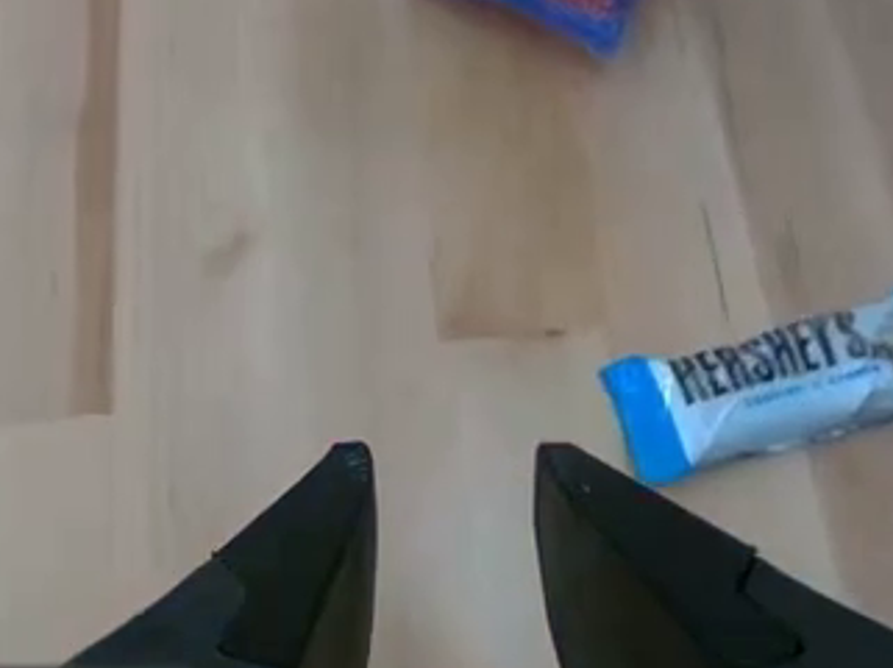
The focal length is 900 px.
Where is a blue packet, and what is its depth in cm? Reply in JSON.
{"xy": [863, 366], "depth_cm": 22.5}
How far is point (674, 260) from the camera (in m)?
0.249
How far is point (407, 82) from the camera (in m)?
0.271
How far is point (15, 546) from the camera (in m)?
0.222
